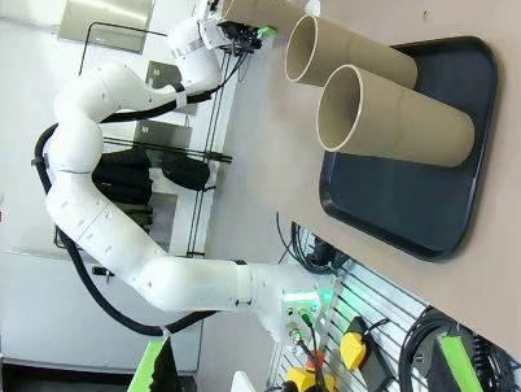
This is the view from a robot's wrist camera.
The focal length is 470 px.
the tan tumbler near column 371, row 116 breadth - 7.2 cm.
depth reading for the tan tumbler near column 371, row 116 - 41.3 cm.
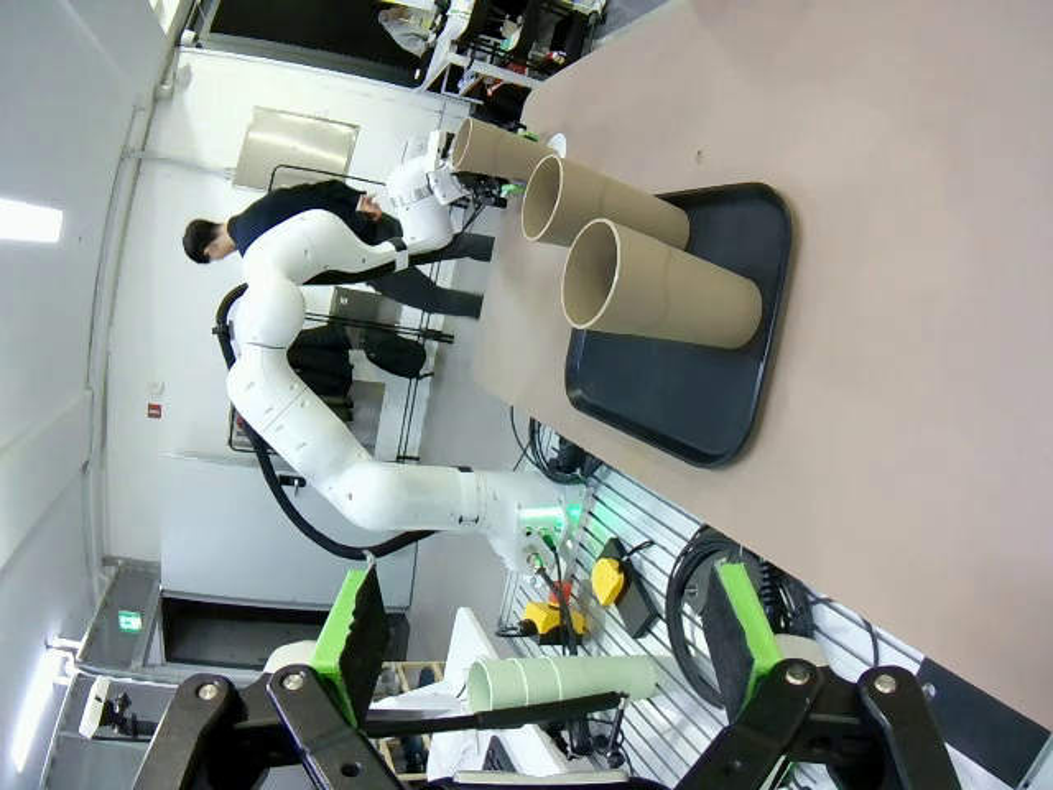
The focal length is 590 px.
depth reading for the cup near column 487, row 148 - 83.9 cm.
